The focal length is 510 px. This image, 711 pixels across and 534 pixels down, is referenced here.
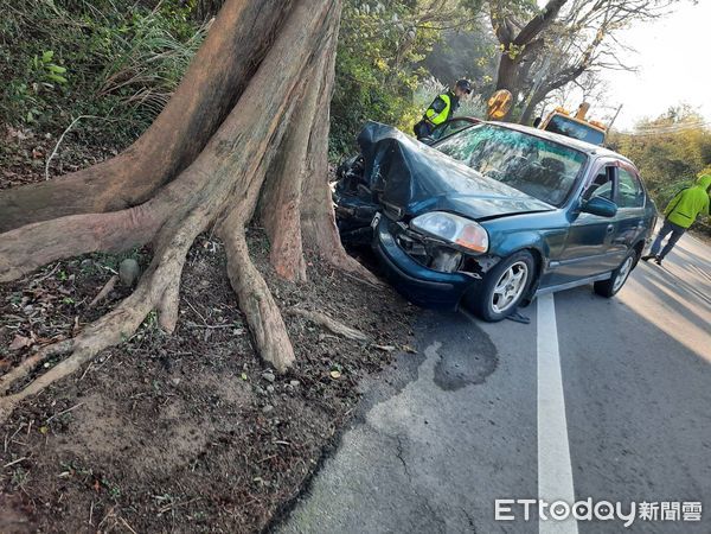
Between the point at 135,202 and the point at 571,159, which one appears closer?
the point at 135,202

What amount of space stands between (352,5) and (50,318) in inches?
302

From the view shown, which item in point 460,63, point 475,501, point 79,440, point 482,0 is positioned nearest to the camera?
point 79,440

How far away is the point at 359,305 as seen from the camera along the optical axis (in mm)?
4172

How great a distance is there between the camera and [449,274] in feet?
13.9

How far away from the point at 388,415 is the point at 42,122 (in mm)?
4489

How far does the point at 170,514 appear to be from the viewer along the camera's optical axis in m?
2.03

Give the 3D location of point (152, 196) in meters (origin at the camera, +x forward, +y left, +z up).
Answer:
(3.59, 1.43, 0.50)

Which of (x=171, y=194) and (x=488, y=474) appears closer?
(x=488, y=474)

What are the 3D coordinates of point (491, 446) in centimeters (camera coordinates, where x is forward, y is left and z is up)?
(309, -82, -109)

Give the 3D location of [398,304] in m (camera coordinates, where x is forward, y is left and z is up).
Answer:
(4.46, -0.38, -0.33)

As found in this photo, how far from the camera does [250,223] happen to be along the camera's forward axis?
409 cm

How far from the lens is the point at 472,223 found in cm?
421

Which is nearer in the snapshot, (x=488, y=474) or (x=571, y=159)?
(x=488, y=474)

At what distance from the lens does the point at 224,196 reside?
3.61 meters

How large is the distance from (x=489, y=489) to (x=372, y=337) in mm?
1398

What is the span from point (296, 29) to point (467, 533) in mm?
3287

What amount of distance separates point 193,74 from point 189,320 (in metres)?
1.76

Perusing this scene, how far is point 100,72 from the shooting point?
18.5 feet

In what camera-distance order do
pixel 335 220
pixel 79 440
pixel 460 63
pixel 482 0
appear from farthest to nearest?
pixel 460 63
pixel 482 0
pixel 335 220
pixel 79 440

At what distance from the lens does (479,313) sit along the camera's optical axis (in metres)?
4.59

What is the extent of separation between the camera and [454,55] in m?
31.6

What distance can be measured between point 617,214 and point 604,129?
36.5 ft
